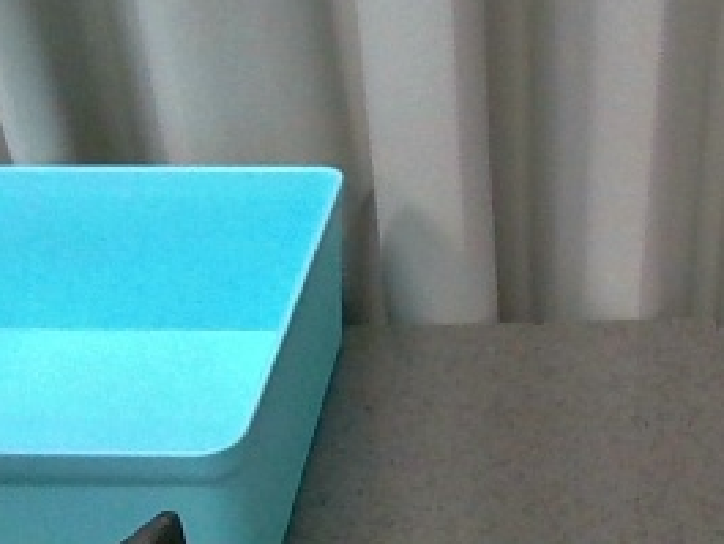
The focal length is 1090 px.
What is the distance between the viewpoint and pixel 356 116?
62.3cm

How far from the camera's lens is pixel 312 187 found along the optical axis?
597 mm

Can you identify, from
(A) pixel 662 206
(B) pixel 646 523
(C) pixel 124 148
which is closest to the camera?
(B) pixel 646 523

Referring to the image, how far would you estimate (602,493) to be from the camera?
0.496 meters

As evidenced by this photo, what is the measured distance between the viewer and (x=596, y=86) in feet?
1.892

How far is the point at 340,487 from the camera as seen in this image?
0.519 metres

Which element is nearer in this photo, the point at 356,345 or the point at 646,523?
the point at 646,523

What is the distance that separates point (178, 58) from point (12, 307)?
18.1cm

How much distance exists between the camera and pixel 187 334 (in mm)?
648

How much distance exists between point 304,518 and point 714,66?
0.322 meters

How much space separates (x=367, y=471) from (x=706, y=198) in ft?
0.837

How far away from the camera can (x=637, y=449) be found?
52.1 centimetres

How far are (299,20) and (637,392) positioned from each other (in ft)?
0.882

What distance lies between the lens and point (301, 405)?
0.507 metres

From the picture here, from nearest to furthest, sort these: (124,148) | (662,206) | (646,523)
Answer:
(646,523) < (662,206) < (124,148)

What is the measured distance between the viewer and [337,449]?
54.4 cm

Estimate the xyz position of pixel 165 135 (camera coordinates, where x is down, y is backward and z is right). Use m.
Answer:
(-0.075, -0.622, -0.106)

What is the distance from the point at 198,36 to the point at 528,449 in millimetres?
274

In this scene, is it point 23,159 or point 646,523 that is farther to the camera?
point 23,159

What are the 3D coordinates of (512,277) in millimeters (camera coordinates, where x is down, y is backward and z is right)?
(3, -647, 91)

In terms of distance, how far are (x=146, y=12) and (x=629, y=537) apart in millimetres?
360

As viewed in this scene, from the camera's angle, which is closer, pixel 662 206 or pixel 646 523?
pixel 646 523

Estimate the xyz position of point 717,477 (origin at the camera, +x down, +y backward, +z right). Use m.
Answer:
(0.098, -0.498, 0.169)
